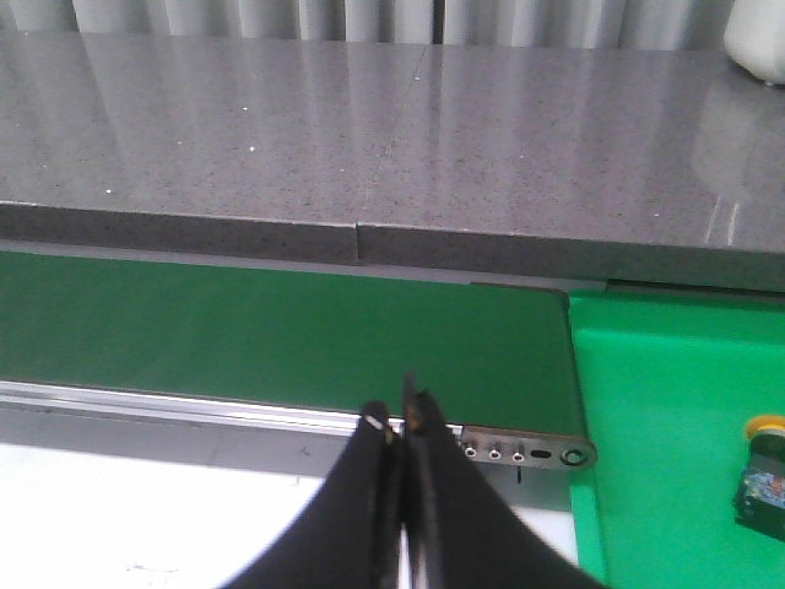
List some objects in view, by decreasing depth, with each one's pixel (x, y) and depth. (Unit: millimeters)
1. white round object: [754, 32]; 802 mm
2. green drawer: [490, 355]; 426 mm
3. black and orange object: [759, 498]; 375 mm

